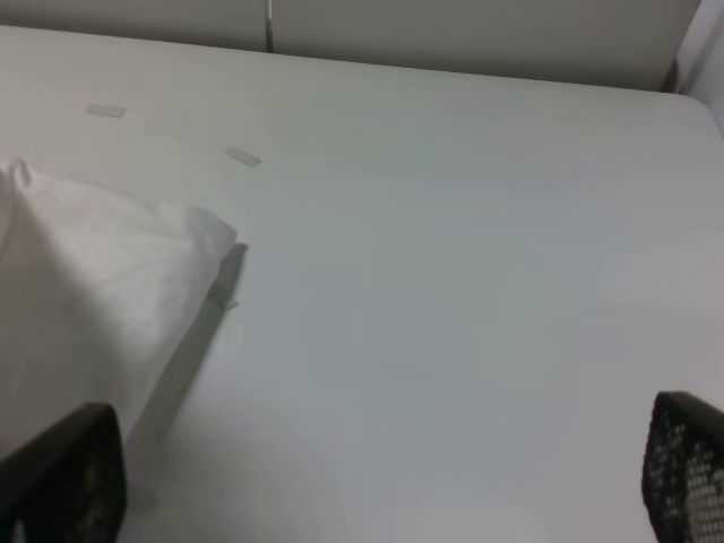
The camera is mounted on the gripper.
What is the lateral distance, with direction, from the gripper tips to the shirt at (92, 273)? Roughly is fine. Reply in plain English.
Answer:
I need to move sideways to line up with the shirt at (92, 273), and the move is 17 cm to the left.
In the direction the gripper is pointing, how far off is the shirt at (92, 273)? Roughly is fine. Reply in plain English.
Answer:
The fingertips would come level with the shirt at (92, 273) after a forward move of 30 cm.
